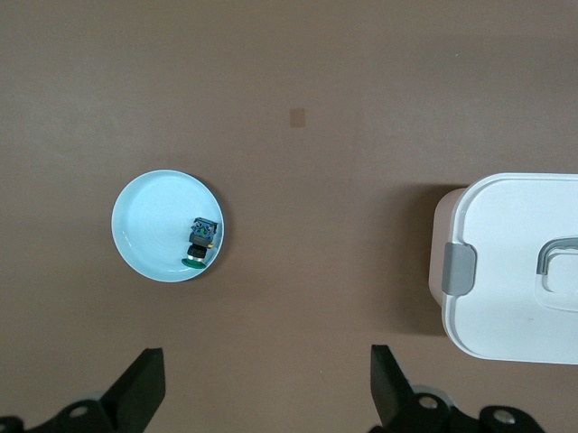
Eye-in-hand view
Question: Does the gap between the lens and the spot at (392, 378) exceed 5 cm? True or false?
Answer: true

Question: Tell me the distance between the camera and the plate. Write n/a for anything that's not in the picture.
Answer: 58.4 cm

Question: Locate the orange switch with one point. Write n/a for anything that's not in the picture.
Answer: n/a

